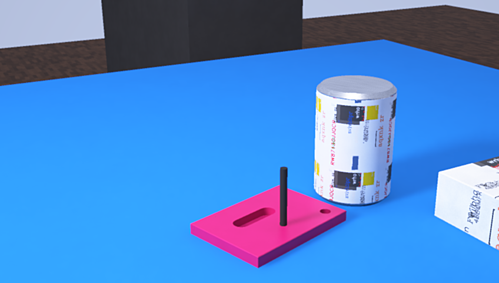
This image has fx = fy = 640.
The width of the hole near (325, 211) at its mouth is 1 cm.
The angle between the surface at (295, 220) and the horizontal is 0°.
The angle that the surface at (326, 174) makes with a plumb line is 0°.
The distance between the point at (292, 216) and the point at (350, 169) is 7 cm.
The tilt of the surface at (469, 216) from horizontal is 90°.
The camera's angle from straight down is 70°.
